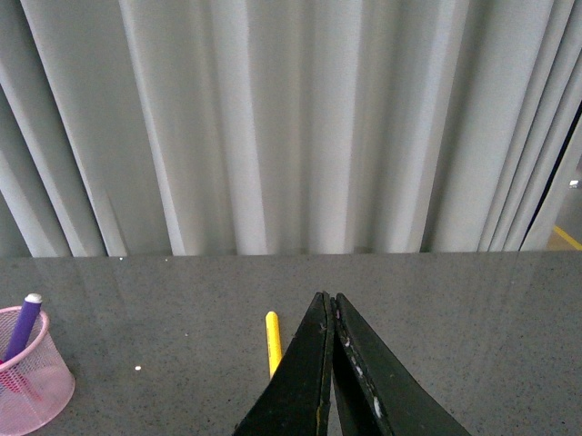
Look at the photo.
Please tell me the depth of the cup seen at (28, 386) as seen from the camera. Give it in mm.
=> 349
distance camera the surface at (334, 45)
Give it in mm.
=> 486
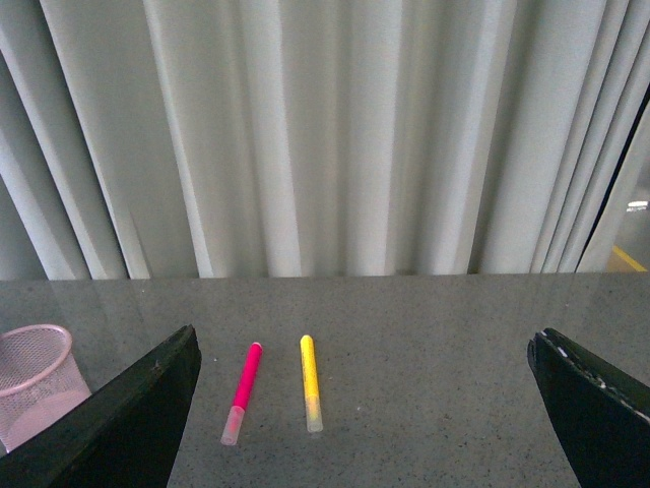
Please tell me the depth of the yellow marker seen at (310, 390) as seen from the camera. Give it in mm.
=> 442
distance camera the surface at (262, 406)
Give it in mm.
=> 439
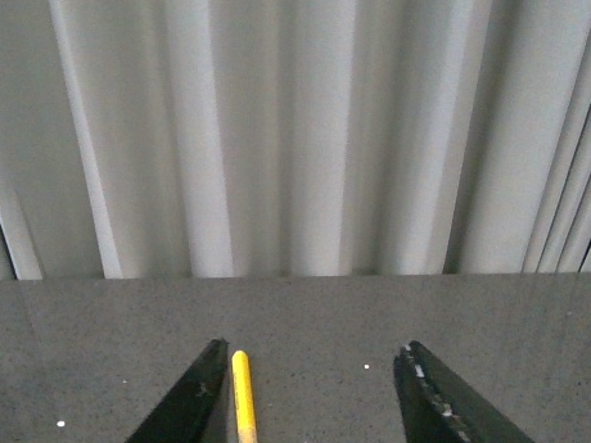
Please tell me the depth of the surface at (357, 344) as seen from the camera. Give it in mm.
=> 547
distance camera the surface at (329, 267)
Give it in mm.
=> 680
